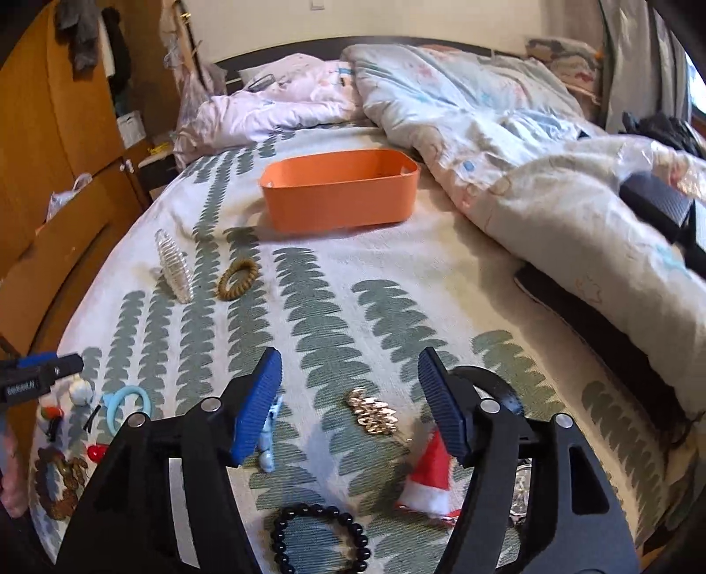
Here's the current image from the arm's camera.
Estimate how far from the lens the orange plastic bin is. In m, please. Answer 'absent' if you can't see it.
0.297 m
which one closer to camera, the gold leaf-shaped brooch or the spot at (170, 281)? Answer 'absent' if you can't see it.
the gold leaf-shaped brooch
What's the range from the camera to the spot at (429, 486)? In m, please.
0.113 m
